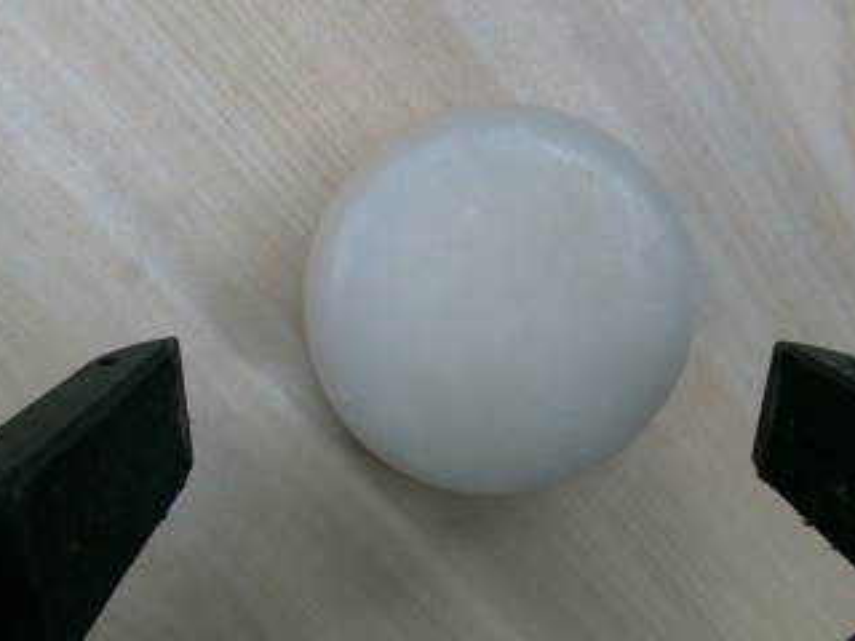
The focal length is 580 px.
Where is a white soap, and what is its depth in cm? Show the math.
Position in the image: (500, 295)
Opposite edges: (358, 441), (638, 161)
Size in pixels = sqrt((638 - 358)**2 + (441 - 161)**2) = 396 px
Actual size ~ 6.5 cm
Depth = focal length * actual size / size in pixels = 580 * 6.5 / 396 = 9.5 cm
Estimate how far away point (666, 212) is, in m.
0.093
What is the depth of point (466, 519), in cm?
13.8
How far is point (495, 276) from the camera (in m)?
0.091
